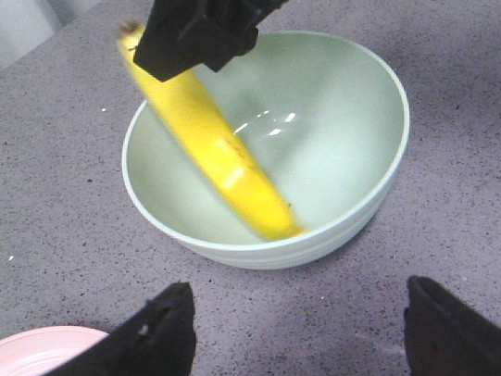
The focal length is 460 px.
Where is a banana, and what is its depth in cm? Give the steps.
Location: (180, 101)
Edge pixels: (184, 149), (224, 119)
Span in the image = sqrt((224 - 184)^2 + (149 - 119)^2) = 50 px
Physical span: about 3.5 cm
Distance = focal length * physical span / span in the image = 460 * 3.5 / 50 = 32.2 cm
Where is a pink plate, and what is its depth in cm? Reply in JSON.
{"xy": [31, 352], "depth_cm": 31.7}
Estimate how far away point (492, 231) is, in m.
0.357
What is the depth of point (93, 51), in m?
0.526
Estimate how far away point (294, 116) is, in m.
0.400
